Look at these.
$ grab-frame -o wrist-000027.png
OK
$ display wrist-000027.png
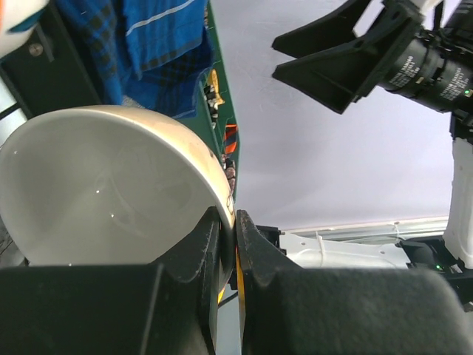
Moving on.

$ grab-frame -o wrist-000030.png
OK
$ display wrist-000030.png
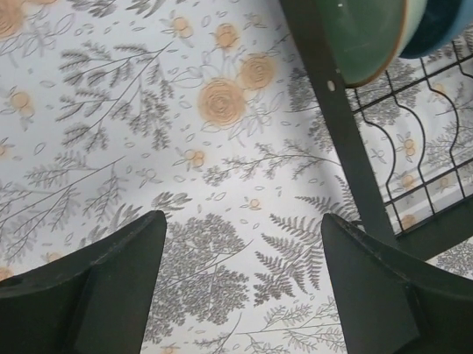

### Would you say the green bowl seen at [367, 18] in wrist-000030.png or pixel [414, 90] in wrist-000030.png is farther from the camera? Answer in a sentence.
Pixel [414, 90] in wrist-000030.png is further.

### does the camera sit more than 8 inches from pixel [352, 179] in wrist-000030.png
yes

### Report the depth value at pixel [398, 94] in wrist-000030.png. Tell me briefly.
Somewhere near 12.6 inches.

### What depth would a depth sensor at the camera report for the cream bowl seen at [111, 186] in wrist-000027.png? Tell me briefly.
6.5 inches.

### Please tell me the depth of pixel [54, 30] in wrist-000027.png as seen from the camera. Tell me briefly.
Maybe 6.0 inches.

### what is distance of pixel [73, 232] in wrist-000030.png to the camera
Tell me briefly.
Depth: 11.3 inches.

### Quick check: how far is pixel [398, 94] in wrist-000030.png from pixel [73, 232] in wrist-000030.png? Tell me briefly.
12.4 inches or so.

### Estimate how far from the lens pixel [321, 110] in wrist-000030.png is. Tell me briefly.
Somewhere near 11.2 inches.

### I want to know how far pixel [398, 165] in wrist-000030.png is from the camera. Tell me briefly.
Looks like 13.0 inches.

